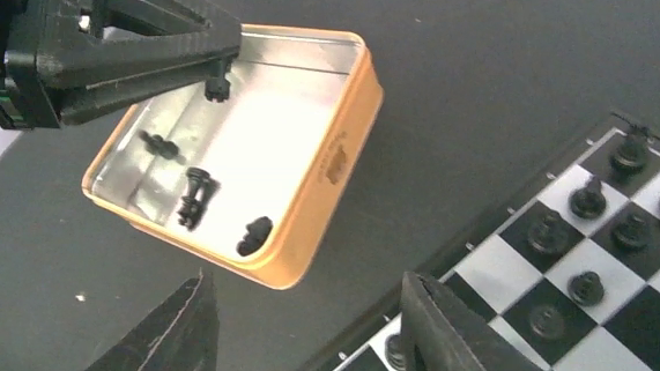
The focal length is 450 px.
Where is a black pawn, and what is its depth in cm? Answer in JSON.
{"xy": [586, 200], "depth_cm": 23.3}
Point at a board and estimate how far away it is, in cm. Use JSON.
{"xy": [609, 353], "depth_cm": 20.7}
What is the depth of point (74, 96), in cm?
18.2
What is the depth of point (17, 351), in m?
0.355
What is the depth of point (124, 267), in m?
0.360
